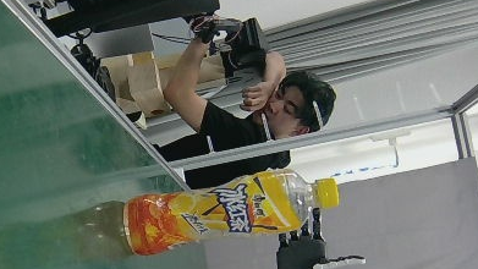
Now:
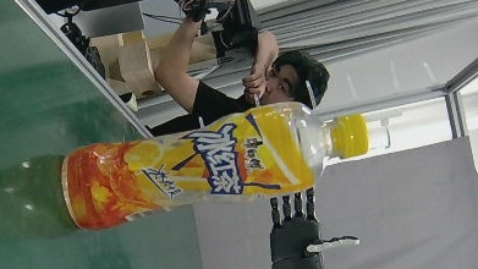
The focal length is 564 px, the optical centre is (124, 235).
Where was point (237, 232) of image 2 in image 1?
[245, 251]
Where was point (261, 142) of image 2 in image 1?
moved
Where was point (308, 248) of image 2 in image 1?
[315, 268]
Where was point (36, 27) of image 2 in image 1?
[51, 56]
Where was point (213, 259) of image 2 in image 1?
out of view
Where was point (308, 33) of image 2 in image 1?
[317, 53]
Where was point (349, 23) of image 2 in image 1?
[356, 44]
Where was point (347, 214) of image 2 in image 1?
[354, 233]
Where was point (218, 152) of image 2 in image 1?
moved
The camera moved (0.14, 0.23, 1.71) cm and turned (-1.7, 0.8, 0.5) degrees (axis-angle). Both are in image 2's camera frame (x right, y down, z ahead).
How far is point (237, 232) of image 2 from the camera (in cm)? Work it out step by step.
In image 1: (245, 251)
Lens distortion: small
With the camera's turn undone = (245, 251) rotated by (1.7, -0.8, -0.5) degrees = (237, 233)
Parallax in y = 233 - 232 = 1 px, too small to triangulate
Estimated depth: about 163.2 cm
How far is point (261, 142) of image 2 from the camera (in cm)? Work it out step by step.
In image 1: it moved, so can't triangulate
Estimated depth: about 39.0 cm
